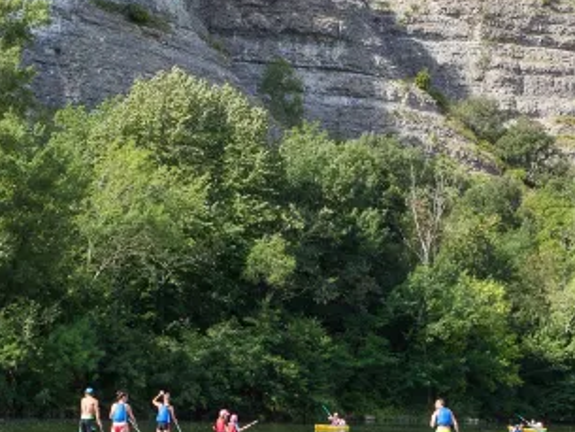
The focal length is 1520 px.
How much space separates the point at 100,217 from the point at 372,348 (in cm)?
1601

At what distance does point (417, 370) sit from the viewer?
71668mm

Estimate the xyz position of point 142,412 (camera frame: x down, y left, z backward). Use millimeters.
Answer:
(7554, 5597, -58598)

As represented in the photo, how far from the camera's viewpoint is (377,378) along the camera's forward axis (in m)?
71.8

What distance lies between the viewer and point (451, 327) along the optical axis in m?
71.9

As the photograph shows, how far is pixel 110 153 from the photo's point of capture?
221 ft

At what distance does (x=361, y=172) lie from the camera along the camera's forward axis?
246 ft

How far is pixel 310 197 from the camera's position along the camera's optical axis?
72.1 metres

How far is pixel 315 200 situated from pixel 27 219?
19.6 m

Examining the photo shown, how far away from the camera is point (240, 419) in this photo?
62529 millimetres

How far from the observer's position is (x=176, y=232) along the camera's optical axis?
6210 cm

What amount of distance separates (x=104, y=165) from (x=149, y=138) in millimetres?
4084

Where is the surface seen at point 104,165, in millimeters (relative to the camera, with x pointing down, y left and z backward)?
(-2214, 7960, -65839)

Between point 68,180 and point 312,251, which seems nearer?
point 68,180

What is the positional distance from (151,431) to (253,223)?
17.8 m

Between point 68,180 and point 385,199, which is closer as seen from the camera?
point 68,180

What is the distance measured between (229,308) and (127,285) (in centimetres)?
516

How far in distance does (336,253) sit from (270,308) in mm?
5873

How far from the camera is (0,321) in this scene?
54344mm

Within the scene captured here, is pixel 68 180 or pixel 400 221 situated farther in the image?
pixel 400 221

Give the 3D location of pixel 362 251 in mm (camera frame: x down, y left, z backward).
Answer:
(1716, -3616, -72902)
